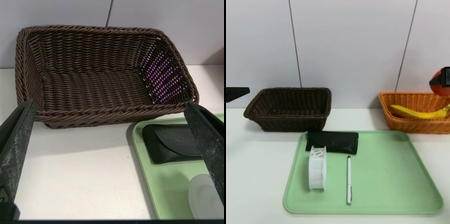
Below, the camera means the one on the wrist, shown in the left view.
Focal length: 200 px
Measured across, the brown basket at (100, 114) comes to 18.7 centimeters.
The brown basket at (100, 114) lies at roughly 29.0 centimeters from the camera.
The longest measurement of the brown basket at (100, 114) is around 30.1 centimeters.
